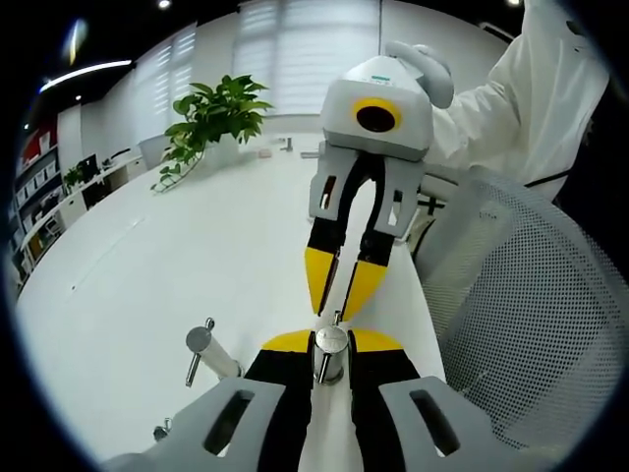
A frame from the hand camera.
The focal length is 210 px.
### Is the surface at (244,235) less than 30 inches away from where the picture was taken? Write 1 for yes and 0 for no.
1

### Give me the depth of the surface at (492,327). Reply in plain English.
It's roughly 5.6 inches from the lens.

### From the viewpoint of this shot, is the surface at (260,178) under 40 inches away? Write 1 for yes and 0 for no.
1

